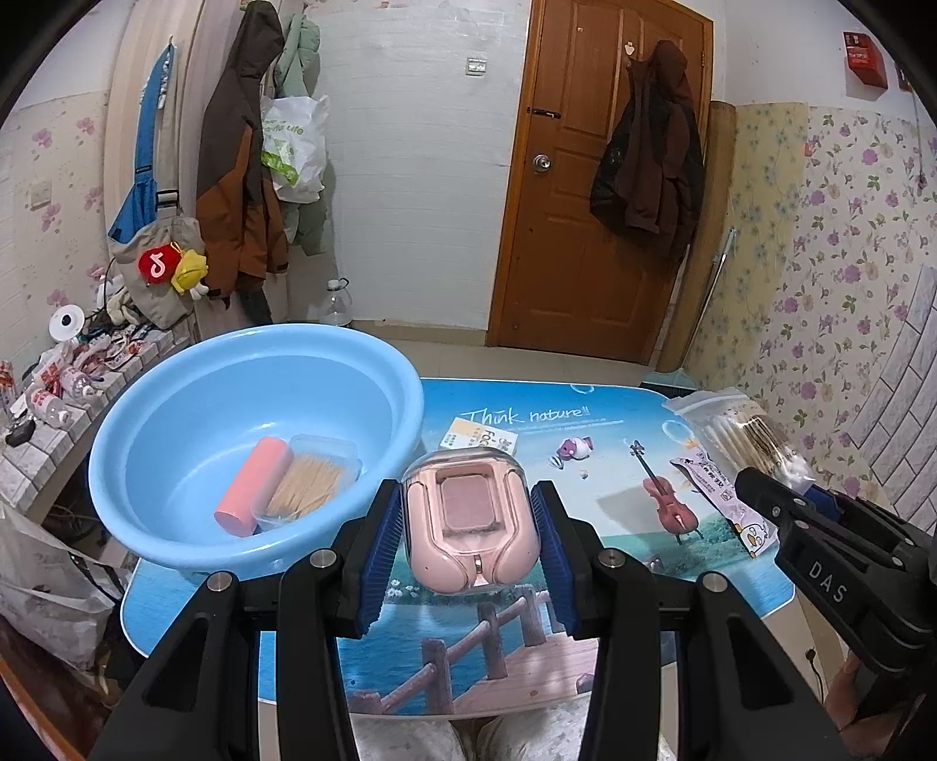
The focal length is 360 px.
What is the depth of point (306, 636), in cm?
4.9
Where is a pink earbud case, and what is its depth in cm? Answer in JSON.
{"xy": [473, 537], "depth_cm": 9.5}
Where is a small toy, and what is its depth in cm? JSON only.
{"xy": [193, 265], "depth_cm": 68.4}
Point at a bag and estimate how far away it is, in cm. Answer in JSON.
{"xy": [294, 122], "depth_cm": 78.2}
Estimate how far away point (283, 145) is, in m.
0.78
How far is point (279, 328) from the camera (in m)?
0.31
